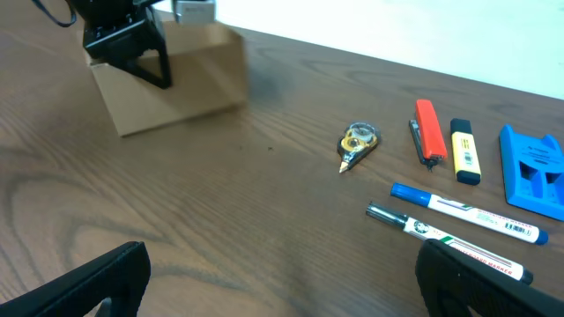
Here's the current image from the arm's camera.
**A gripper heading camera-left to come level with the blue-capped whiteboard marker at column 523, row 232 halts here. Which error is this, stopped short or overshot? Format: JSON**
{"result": "overshot"}

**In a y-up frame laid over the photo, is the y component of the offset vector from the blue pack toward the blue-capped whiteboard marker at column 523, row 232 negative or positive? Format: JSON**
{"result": "negative"}

